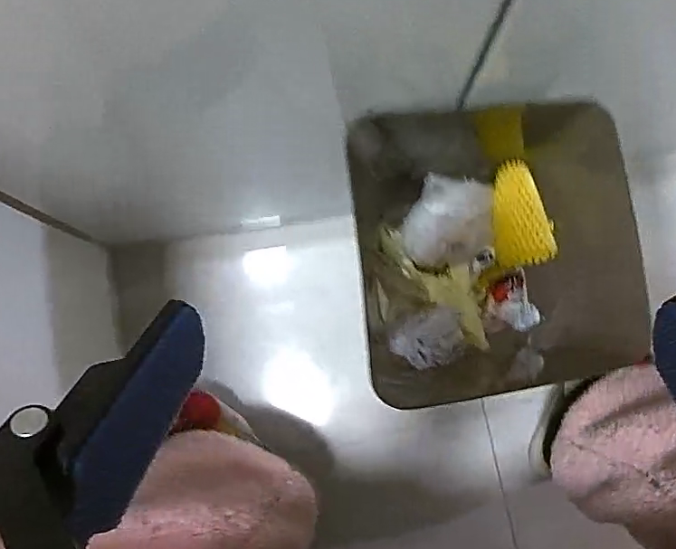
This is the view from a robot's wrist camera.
Q: distance between pixel [315, 488] and the metal bin at [599, 199]? Answer in centimetres. Tell me briefly.

Straight line: 50.8 cm.

What is the depth value of pixel [351, 298]? Answer in centimetres. Tell me briefly.

It's roughly 69.9 cm from the lens.

Is the camera more than 70 cm away from the metal bin at [599, 199]?

no

Camera-to-pixel [399, 52] range? Answer in centimetres. Tell me briefly.

Its depth is about 28.4 cm.

what depth is pixel [358, 488] at
Answer in centimetres. Tell me briefly.

Looks like 68.4 cm.

ok so pixel [315, 488] and pixel [466, 71], which one is further away from the camera in this shot
Tell me briefly.

I think pixel [315, 488].

